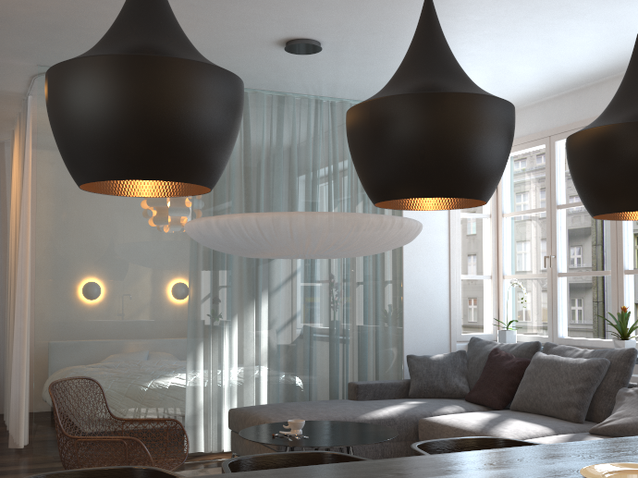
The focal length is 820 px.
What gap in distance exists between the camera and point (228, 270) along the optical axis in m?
6.09

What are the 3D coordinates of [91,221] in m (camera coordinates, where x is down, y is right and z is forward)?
(-0.12, -1.59, 5.69)

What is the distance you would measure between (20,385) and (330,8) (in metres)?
3.71

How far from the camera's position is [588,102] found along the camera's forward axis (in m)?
6.17

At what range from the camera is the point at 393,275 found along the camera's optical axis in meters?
6.66

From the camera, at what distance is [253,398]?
6095 millimetres

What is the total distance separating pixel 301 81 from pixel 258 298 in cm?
164

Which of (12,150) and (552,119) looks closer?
(552,119)

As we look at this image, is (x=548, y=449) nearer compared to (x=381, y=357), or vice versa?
(x=548, y=449)

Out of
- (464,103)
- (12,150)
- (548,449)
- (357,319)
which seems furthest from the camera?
(12,150)

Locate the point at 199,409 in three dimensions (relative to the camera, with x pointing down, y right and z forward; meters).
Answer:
(1.24, -0.87, 5.92)

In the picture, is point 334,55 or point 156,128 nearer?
point 156,128

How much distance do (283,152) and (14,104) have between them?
230 cm

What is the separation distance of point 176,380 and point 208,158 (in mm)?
4458

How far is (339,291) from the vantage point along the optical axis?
6.45 m

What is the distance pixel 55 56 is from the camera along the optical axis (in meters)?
5.44

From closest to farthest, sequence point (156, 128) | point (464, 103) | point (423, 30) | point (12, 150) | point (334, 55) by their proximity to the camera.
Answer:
point (156, 128), point (464, 103), point (423, 30), point (334, 55), point (12, 150)

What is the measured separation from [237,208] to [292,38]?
1.53 metres

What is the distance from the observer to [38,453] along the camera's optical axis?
5441mm

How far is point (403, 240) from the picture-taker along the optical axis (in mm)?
4857

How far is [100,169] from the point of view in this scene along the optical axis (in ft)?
5.20

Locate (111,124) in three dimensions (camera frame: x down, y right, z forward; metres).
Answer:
(-0.22, -0.39, 1.55)

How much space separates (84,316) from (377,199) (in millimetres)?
4121
